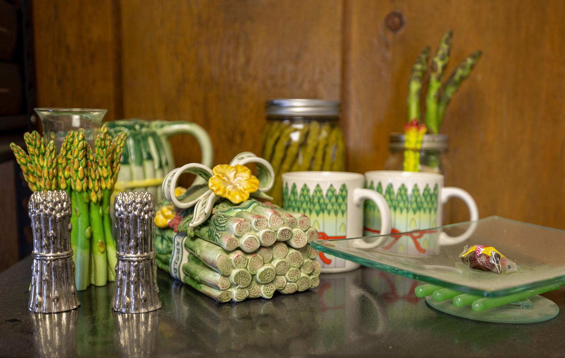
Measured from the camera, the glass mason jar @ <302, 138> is 81 cm away.
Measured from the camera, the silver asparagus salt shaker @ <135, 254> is 62 cm away.
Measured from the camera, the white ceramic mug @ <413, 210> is 76 cm away.
